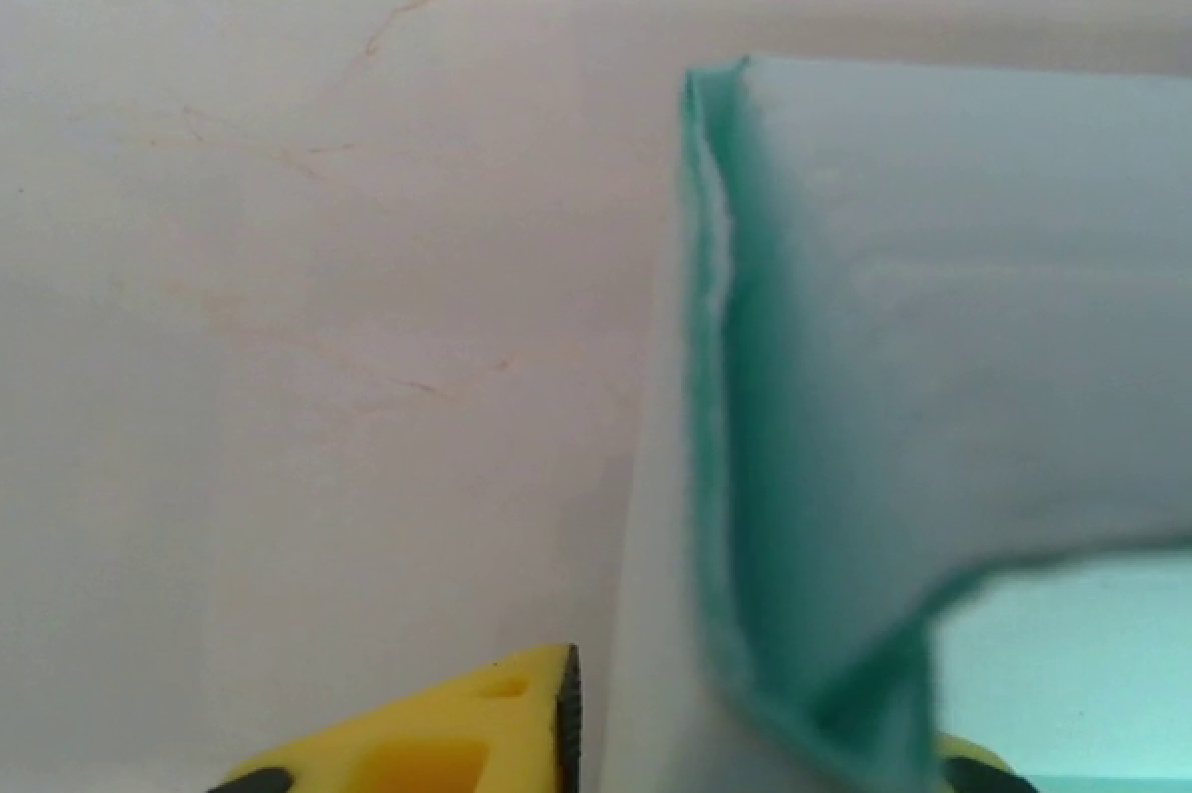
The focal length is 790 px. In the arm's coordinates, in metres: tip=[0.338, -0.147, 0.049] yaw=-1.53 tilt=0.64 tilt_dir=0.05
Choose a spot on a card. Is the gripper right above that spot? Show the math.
Card: pixel (962, 313)
Going straight down, the gripper lands at: (616, 648)
Error right in the picture ~ 0.057 m
Error up in the picture ~ 0.052 m
Picture right, in the arm's axes = (cos(yaw), sin(yaw)) = (cos(-1.53), sin(-1.53)) = (0.041, -0.999)
Picture up, in the arm's axes = (-sin(yaw), cos(yaw)) = (0.999, 0.041)
Move = error right * picture right + error up * picture up = 0.057 * (0.041, -0.999) + 0.052 * (0.999, 0.041) = (0.054, -0.055) m
Goal = tip + move = (0.338, -0.147) + (0.054, -0.055) = (0.392, -0.202) m
Distance to move = sqrt(0.054**2 + (-0.055)**2) = 0.077 m
Lined up (within 0.02 m)? 0.077 >= 0.02, so no
